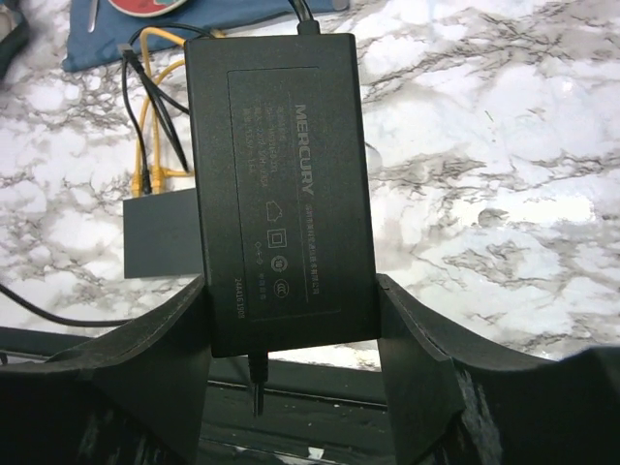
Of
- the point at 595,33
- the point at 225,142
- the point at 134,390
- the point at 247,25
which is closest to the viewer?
the point at 134,390

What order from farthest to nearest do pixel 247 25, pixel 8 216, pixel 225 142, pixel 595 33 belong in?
pixel 8 216 → pixel 247 25 → pixel 595 33 → pixel 225 142

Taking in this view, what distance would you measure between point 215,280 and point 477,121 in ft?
1.114

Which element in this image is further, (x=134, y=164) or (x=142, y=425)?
(x=134, y=164)

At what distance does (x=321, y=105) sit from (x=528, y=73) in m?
0.331

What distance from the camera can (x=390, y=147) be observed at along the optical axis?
1.302 ft

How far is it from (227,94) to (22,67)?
0.681 metres

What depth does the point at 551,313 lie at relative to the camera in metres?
0.338

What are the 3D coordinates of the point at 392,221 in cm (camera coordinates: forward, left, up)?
(39.0, -8.2, 1.3)

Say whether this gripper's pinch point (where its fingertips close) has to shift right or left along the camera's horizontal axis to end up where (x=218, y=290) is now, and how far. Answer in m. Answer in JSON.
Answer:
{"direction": "left", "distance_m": 0.024}

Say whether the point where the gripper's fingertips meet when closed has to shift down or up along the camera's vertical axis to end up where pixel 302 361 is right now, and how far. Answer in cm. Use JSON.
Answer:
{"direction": "down", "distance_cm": 11.7}

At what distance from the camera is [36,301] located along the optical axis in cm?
54.5

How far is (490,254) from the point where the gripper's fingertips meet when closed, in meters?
0.272

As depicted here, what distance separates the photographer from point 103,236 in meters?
0.514

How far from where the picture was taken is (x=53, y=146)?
1.835 feet

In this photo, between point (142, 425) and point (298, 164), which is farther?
point (298, 164)

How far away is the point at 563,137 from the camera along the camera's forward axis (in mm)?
346

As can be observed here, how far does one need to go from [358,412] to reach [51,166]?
54.5 centimetres

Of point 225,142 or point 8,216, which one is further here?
point 8,216

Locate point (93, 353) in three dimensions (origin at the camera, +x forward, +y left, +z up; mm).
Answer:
(76, 44, -24)

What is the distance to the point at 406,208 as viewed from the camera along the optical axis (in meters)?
0.387

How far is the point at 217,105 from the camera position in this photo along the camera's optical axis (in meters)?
0.120

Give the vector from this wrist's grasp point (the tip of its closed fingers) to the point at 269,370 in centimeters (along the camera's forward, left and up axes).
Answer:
(27.5, 4.2, -13.2)

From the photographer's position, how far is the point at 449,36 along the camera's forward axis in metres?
0.387

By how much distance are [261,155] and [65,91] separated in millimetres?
595

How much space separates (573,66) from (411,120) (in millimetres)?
152

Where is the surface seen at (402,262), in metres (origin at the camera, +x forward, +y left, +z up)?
(0.384, -0.091, -0.028)
